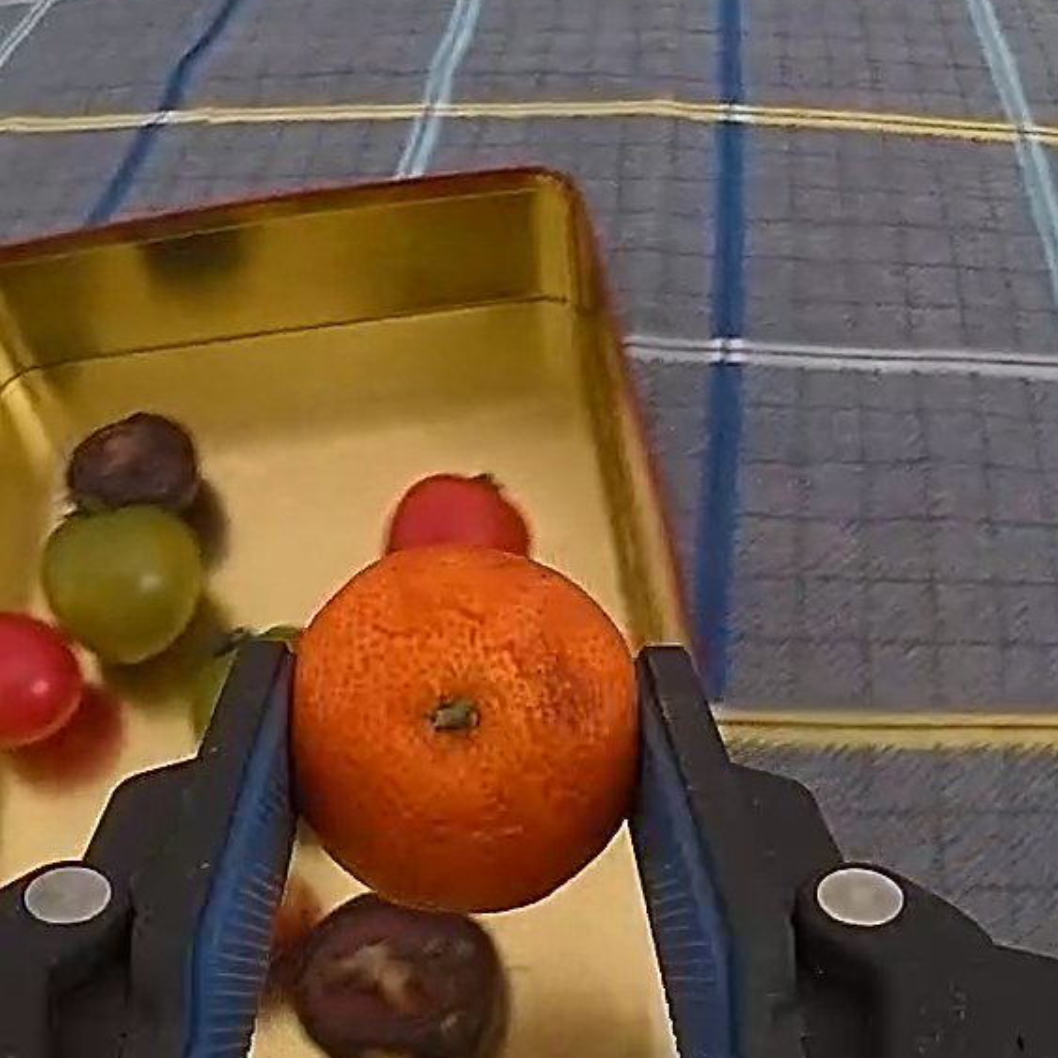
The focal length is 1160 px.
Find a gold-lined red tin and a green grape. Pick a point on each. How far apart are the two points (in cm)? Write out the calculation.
Gold-lined red tin: at (264, 265), depth ~ 30.4 cm
Green grape: at (124, 575), depth ~ 24.5 cm
Gap in the image plane ~ 7.7 cm
Depth gap = 30.4 - 24.5 = 5.9 cm
Straight-line distance = sqrt(gap in the image plane**2 + depth gap**2) = sqrt(7.7**2 + 5.9**2) = 9.7 cm
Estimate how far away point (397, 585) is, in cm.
10.7
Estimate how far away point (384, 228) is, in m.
0.297
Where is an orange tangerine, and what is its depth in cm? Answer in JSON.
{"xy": [465, 724], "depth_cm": 9.6}
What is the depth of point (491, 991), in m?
0.189
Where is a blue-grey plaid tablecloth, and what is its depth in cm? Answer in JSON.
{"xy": [919, 265], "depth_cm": 32.2}
